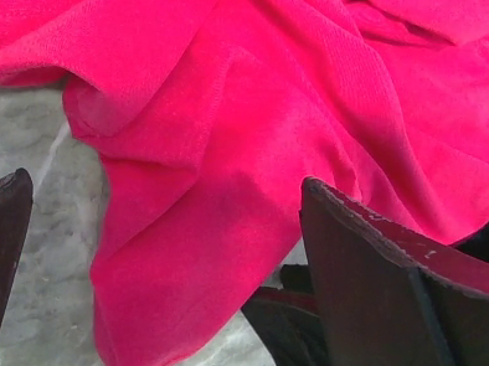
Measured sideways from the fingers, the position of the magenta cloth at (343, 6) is 7.7 centimeters right.
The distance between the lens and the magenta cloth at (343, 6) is 22.1 centimeters.
